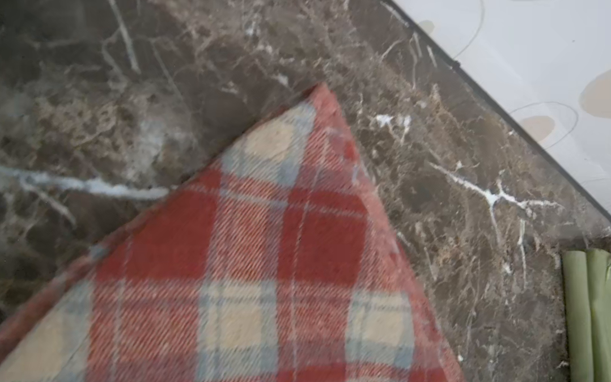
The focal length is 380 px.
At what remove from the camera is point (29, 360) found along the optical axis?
11.7 cm

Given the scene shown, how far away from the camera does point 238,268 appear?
0.186 meters

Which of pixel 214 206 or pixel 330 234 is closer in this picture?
pixel 214 206

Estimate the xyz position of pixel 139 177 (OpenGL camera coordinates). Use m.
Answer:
(-0.079, 0.006, -0.174)

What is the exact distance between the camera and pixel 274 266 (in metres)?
0.199

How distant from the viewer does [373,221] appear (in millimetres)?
239

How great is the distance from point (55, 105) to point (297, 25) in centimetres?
15.6

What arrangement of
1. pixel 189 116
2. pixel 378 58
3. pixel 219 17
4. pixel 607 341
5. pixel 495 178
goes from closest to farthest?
pixel 189 116 < pixel 219 17 < pixel 378 58 < pixel 495 178 < pixel 607 341

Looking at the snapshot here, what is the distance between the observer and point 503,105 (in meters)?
0.482

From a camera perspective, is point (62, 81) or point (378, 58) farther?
point (378, 58)

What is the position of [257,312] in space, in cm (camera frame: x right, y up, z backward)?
(-2.5, -5.7, -18.9)

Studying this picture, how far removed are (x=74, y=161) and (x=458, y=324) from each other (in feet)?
0.994

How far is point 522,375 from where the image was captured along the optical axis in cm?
38.1

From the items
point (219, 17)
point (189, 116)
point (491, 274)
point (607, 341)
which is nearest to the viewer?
point (189, 116)

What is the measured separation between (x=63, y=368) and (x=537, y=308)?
44.6 cm

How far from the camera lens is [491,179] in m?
0.396

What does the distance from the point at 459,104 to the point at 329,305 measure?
0.250 m

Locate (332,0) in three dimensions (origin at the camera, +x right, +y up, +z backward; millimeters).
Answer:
(18, 128, -281)

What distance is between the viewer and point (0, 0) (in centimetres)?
14.8

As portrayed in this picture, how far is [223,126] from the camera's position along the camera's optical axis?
208 millimetres

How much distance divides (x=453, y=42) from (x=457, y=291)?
0.235 m

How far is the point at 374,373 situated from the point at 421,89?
0.221 m
